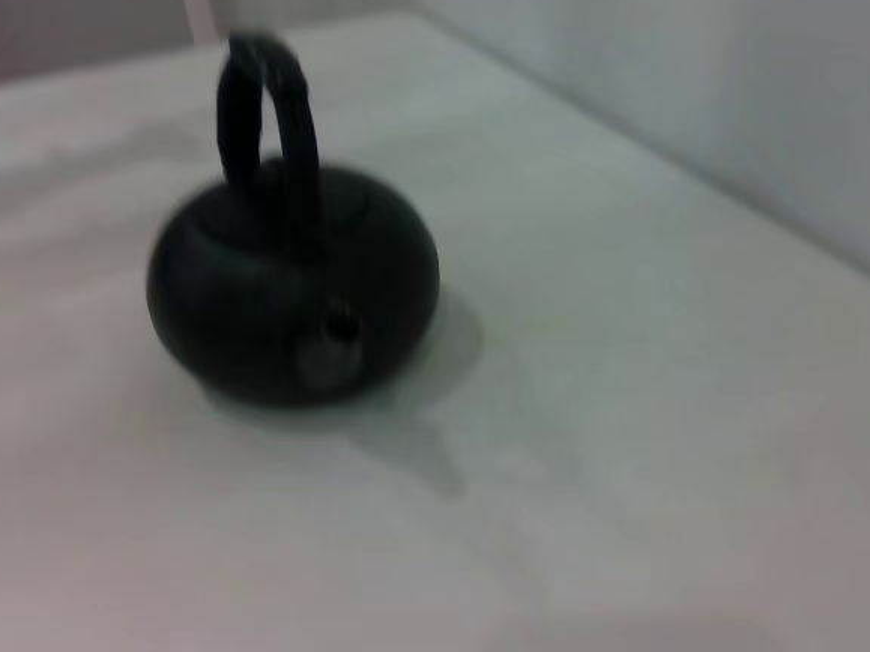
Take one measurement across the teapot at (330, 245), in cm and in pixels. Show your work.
Physical size ≈ 11.2 cm
Endpoints: (195, 196), (439, 285)
Size in the image = √((439 − 195)² + (285 − 196)²) = 260 px
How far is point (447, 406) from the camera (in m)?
0.406
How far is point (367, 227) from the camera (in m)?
0.376
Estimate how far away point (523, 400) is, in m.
0.407
